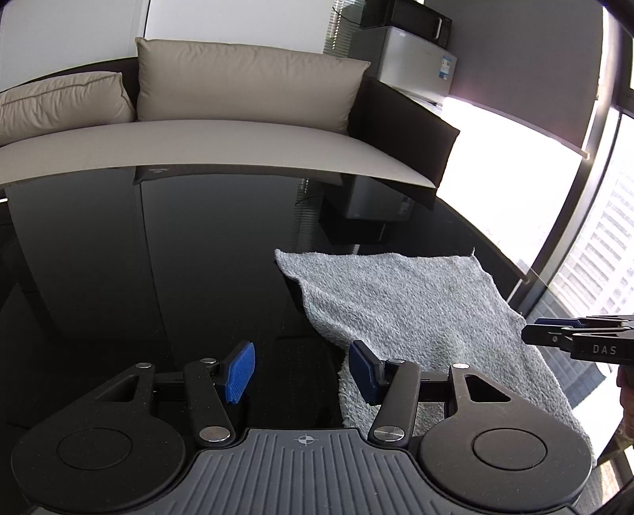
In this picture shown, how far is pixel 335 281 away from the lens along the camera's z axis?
10.55 inches

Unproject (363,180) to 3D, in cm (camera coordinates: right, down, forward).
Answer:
(11.1, -18.3, 52.8)

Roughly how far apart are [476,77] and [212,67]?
1.28 meters

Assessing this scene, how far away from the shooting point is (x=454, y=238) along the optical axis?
1.345 ft

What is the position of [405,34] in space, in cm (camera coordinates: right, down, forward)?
(50.9, -121.9, 104.0)

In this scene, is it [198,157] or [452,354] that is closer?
[452,354]

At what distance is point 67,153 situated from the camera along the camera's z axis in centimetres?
53.5

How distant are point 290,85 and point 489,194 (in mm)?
1060

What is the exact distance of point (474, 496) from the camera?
0.122ft

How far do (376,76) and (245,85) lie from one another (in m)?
0.70

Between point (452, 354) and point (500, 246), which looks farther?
point (500, 246)

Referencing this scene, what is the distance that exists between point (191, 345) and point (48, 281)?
17.4 centimetres

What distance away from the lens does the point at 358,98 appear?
1.16 m

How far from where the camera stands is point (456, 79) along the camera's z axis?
1216 mm

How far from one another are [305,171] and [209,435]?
50.7 centimetres

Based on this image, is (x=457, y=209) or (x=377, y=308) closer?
(x=377, y=308)

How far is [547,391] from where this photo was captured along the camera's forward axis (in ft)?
0.63

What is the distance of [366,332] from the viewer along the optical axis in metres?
0.22

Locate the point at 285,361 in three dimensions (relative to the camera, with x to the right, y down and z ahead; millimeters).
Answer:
(-13, 56, 198)

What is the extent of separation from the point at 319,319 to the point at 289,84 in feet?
3.59

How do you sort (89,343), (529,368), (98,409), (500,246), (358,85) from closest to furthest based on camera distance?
1. (98,409)
2. (89,343)
3. (529,368)
4. (500,246)
5. (358,85)

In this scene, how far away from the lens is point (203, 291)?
237 mm

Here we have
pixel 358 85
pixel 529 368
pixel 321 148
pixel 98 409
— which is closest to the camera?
pixel 98 409
